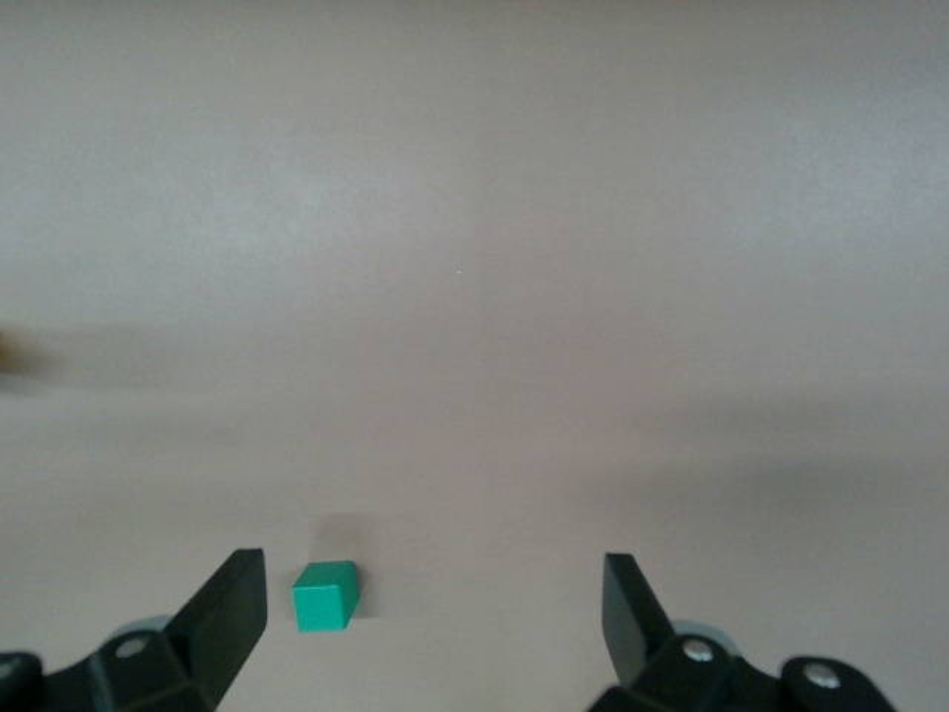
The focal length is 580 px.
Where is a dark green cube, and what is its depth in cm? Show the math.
Location: (326, 595)
Edge pixels: (324, 563), (327, 631)
Apparent size = √((327 - 324)² + (631 - 563)²) = 68 px
Physical size ≈ 6.5 cm
Depth = focal length · physical size / apparent size = 580 · 6.5 / 68 = 55.4 cm
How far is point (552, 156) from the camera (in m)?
0.54
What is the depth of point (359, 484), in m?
0.59
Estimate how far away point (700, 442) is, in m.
0.57
